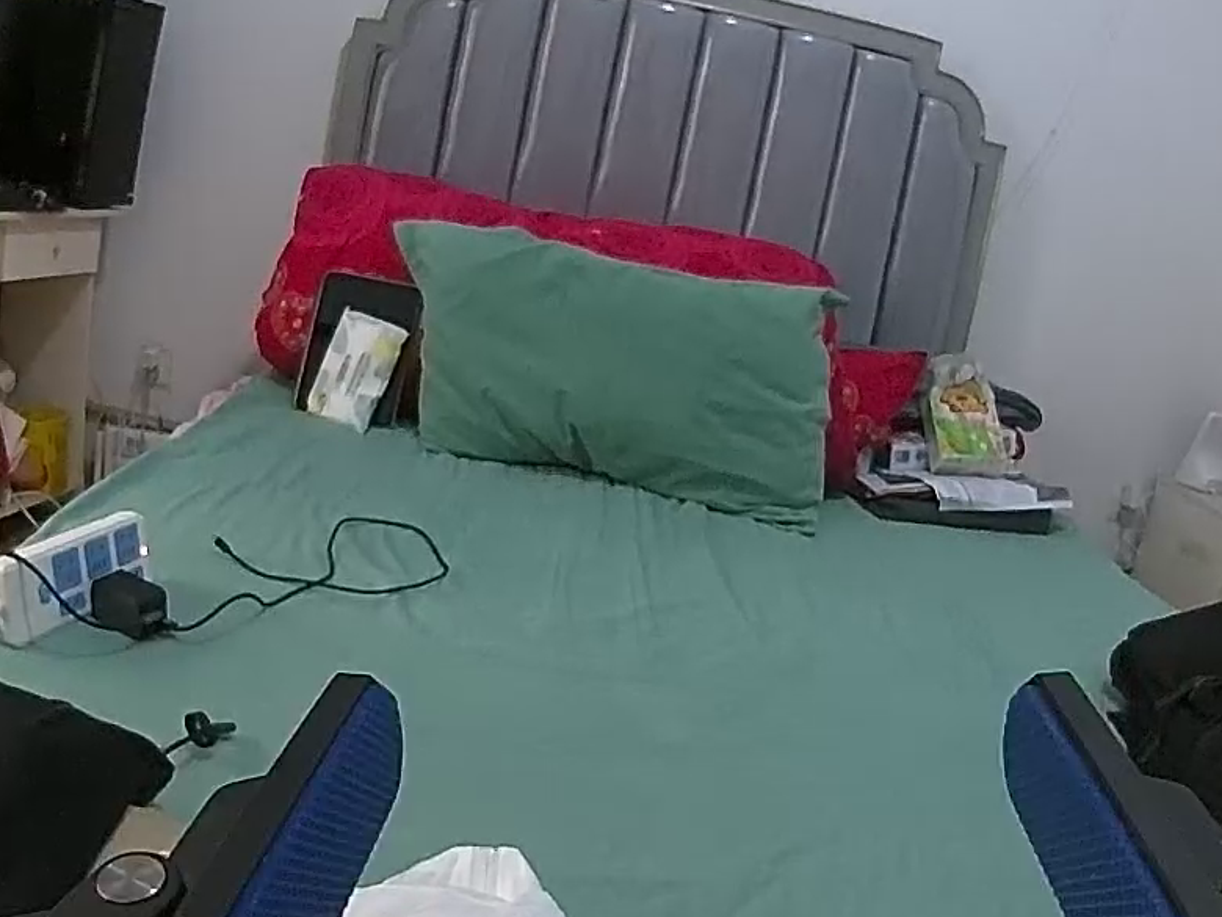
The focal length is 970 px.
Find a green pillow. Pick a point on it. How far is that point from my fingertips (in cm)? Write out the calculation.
Where the fingertips would meet: pixel (699, 676), depth ~ 13.1 cm
Green pillow: pixel (553, 356), depth ~ 139.9 cm
Ahead = object depth - fingertip depth = 139.9 - 13.1 = 126.8 cm
Right of the fingertips ~ -21.5 cm
Down from the fingertips ~ -13.3 cm
Straight-line distance = sqrt(ahead**2 + right**2 + down**2) = sqrt(126.8**2 + (-21.5)**2 + (-13.3)**2) = 129.3 cm
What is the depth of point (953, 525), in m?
1.543
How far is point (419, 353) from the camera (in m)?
1.490
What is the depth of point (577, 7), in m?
1.884
